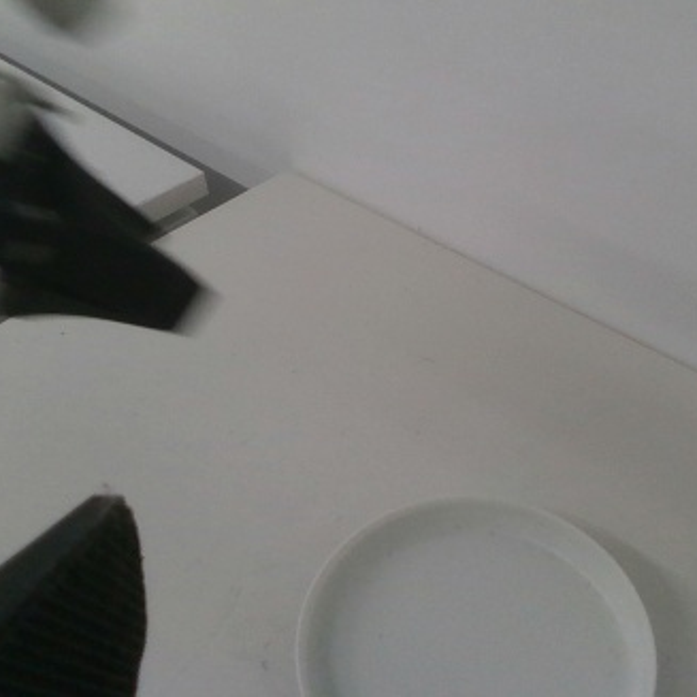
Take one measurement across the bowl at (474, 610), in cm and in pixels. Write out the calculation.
Actual span ≈ 18.3 cm
Edges: (308, 597), (638, 597)
Apparent span = 638 − 308 = 330 px
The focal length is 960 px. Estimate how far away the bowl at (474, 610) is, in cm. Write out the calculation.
Depth = focal length × actual span / apparent span = 960 × 18.3 / 330 = 53.2 cm
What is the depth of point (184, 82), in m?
0.978
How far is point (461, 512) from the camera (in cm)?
58.5
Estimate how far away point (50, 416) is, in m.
0.670
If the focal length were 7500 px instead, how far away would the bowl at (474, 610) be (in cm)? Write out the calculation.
Depth = focal length × actual span / apparent span = 7500 × 18.3 / 330 = 415.9 cm
